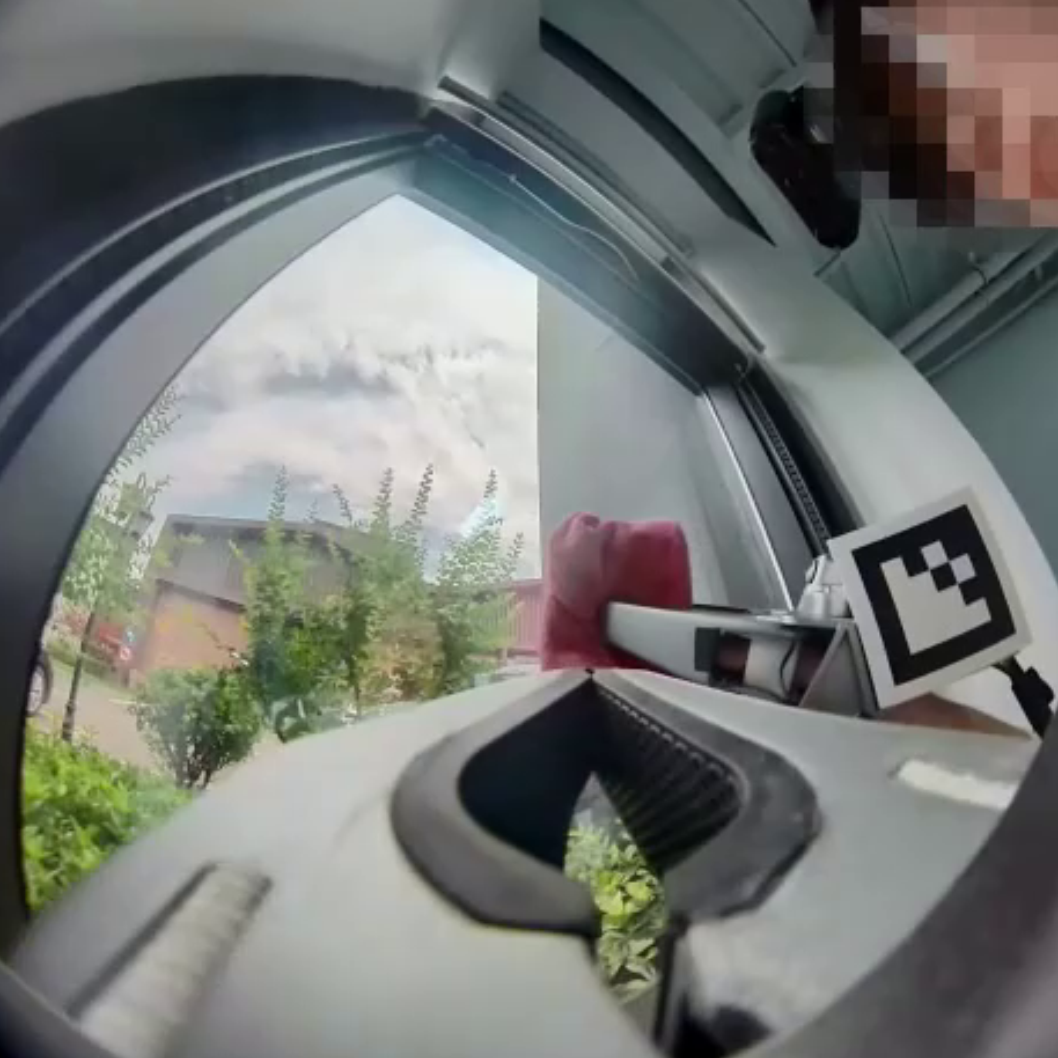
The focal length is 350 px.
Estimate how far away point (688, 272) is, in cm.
52.9
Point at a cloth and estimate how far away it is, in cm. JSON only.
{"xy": [598, 561], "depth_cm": 20.1}
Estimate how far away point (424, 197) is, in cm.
37.2
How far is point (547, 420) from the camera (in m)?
1.506
